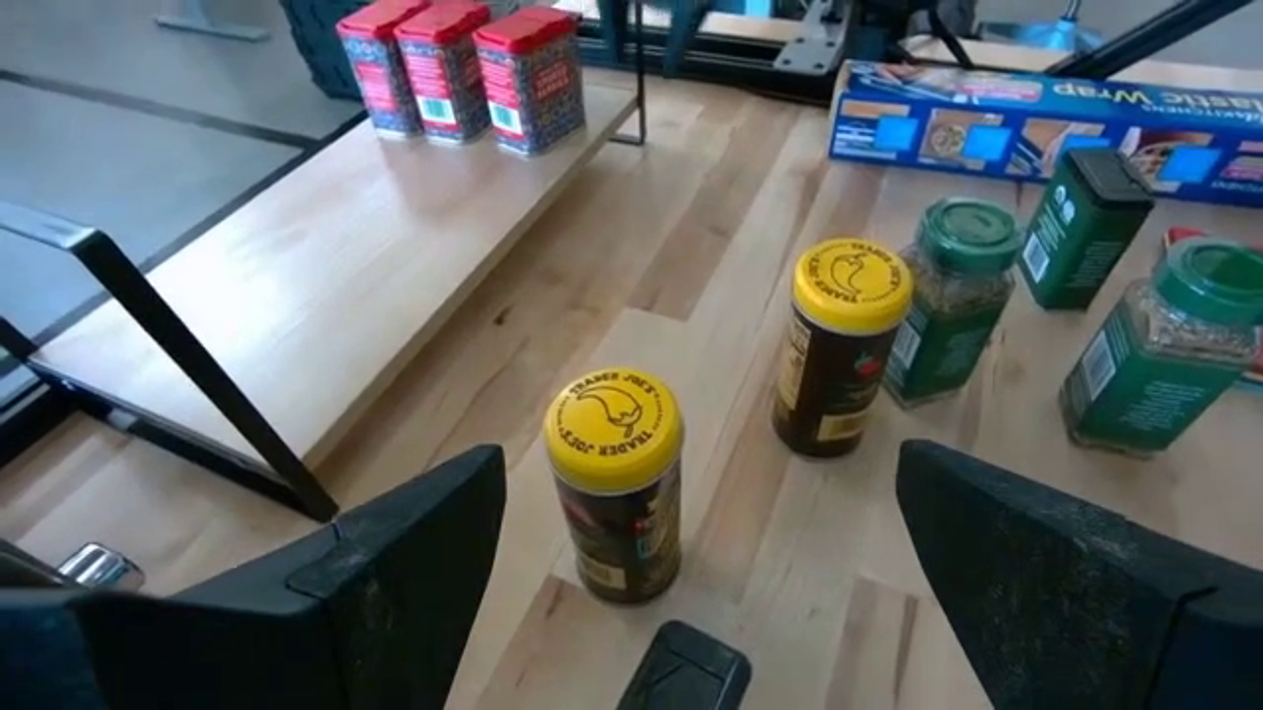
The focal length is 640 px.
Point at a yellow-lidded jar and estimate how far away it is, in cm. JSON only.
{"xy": [612, 423], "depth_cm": 21.9}
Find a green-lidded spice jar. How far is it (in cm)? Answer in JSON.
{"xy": [1173, 348], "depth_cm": 27.2}
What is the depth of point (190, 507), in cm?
33.3
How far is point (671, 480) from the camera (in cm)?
22.9
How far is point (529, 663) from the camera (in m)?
0.273
